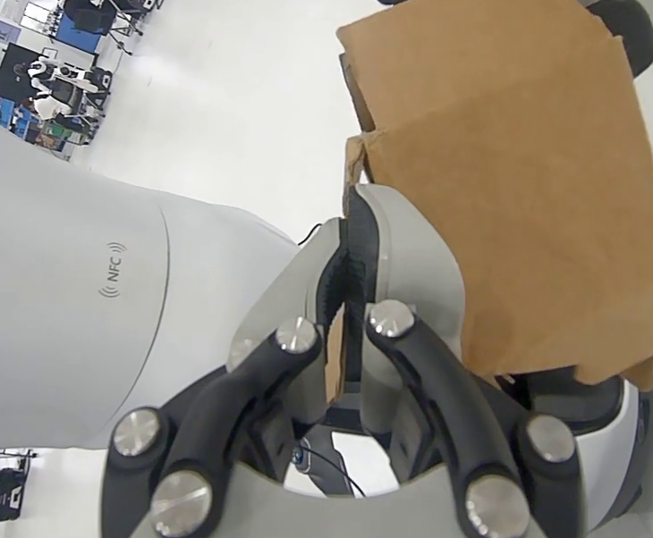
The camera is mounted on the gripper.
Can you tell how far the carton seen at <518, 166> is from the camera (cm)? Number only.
11.9
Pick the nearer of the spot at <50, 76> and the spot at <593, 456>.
spot at <593, 456>
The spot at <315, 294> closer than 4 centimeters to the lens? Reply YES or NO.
NO
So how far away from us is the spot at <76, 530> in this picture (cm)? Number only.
289.7
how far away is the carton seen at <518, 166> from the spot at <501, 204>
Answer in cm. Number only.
1.2
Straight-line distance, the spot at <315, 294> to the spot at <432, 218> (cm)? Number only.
4.3
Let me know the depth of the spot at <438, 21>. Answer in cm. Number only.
12.0
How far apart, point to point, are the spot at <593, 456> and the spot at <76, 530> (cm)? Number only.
338.4
